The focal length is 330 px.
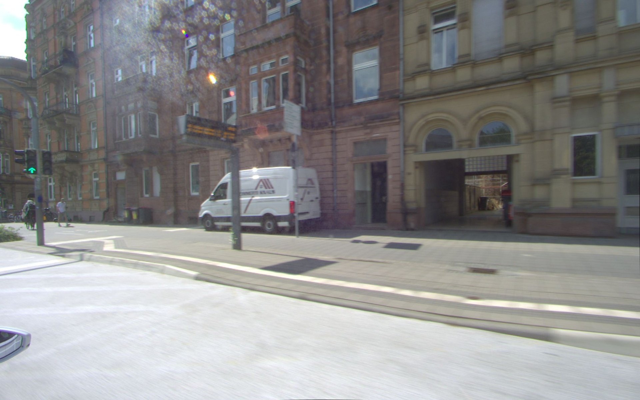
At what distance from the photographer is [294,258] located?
303 inches

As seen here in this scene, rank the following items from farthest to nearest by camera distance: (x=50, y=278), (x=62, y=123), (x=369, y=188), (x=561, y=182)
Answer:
(x=62, y=123) → (x=369, y=188) → (x=561, y=182) → (x=50, y=278)

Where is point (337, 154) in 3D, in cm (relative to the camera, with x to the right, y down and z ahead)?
(72, -215, 1406)

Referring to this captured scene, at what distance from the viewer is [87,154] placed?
25.7 metres

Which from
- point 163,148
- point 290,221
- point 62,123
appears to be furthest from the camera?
point 62,123

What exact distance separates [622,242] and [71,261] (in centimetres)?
1408

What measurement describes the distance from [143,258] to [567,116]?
39.4 ft

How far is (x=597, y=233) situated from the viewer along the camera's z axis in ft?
30.4

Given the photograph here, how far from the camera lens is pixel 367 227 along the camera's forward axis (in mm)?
13342

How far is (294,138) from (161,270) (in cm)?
847

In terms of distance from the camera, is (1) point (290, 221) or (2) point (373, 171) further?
(2) point (373, 171)

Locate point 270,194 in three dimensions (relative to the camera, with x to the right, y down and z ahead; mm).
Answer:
(-1951, -426, 12699)

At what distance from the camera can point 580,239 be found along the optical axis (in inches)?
372

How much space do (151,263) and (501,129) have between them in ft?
53.0

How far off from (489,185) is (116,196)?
3891 centimetres

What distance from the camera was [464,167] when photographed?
875 inches

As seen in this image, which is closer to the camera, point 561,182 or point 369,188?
point 561,182

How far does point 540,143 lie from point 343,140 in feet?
23.0

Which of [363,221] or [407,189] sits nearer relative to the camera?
[407,189]

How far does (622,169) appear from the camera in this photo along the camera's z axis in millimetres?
9871

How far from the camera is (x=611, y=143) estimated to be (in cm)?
915

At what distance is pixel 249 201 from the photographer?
1322 cm

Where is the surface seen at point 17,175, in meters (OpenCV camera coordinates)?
(-36.26, -3.50, 39.22)
